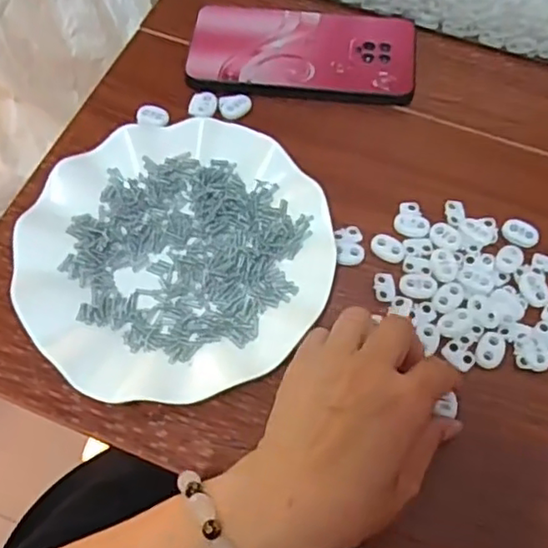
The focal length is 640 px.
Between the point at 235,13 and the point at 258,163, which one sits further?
the point at 235,13

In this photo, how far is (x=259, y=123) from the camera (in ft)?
1.474

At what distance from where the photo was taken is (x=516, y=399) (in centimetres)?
35.5

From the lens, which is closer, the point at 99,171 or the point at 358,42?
the point at 99,171

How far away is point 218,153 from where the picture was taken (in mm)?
417

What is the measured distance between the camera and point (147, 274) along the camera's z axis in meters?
0.392

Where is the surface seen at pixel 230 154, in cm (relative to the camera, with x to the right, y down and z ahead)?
(-2.8, -7.8, 41.7)

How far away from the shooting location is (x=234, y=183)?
0.411 metres

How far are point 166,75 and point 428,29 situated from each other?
20.6cm

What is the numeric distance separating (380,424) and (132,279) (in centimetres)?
18.6

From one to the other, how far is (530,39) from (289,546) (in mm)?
392

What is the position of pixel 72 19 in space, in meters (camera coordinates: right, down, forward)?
(-0.220, -0.278, 0.701)

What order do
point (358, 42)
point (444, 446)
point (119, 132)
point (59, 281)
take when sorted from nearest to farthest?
point (444, 446) → point (59, 281) → point (119, 132) → point (358, 42)

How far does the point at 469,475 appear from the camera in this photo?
33.7cm

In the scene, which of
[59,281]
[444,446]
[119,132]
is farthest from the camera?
[119,132]

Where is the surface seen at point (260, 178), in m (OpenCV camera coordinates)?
(-0.009, -0.061, 0.409)

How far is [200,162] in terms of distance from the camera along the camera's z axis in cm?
41.7

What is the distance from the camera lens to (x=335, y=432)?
0.911 ft

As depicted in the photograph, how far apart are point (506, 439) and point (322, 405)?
0.402 ft

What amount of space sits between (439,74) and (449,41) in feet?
0.123

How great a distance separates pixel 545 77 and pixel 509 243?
0.158 metres

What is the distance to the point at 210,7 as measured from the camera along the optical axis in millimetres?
487
